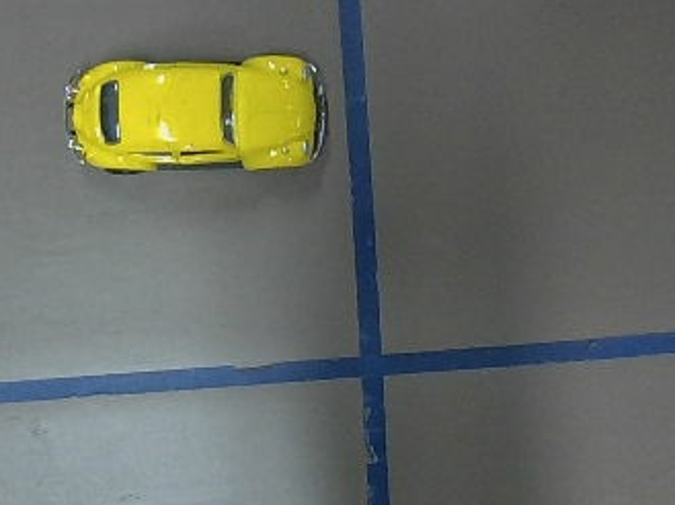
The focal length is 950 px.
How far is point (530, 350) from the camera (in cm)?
44.5
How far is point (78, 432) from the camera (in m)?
0.455
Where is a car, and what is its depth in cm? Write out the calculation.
Position in the image: (142, 115)
Opposite edges: (66, 115), (324, 111)
Apparent span = sqrt((324 - 66)^2 + (115 - 111)^2) = 258 px
Real span ≈ 11.3 cm
Depth = focal length * real span / apparent span = 950 * 11.3 / 258 = 41.6 cm
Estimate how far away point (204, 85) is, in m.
0.399
